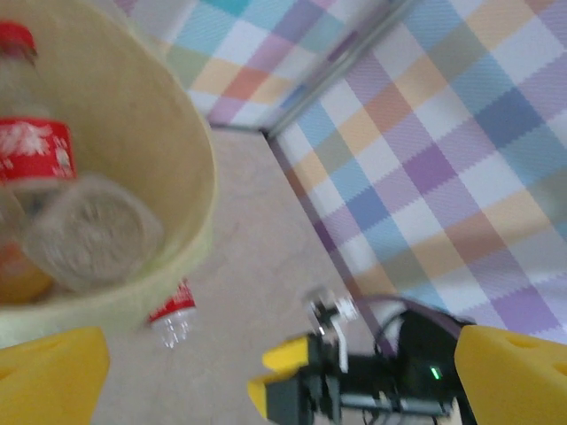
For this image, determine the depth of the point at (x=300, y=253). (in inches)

31.6 inches

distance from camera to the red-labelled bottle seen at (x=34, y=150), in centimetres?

25.0 centimetres

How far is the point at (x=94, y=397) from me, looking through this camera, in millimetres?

88 millimetres

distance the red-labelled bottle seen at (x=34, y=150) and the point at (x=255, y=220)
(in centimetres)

52.6 centimetres

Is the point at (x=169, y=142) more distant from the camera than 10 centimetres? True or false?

True

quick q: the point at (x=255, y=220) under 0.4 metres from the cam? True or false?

False

